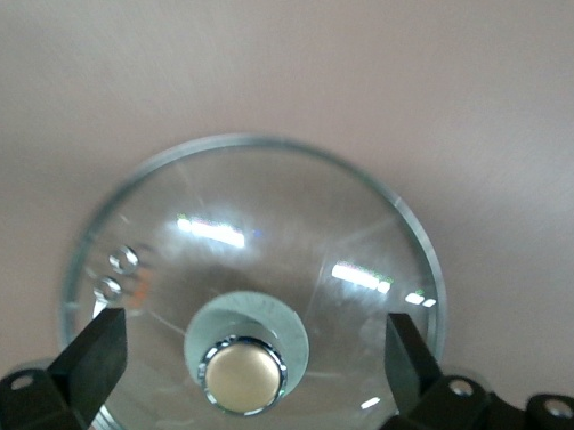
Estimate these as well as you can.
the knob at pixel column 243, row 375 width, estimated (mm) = 39
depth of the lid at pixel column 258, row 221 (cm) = 27
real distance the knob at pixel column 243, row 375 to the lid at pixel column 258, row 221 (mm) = 89
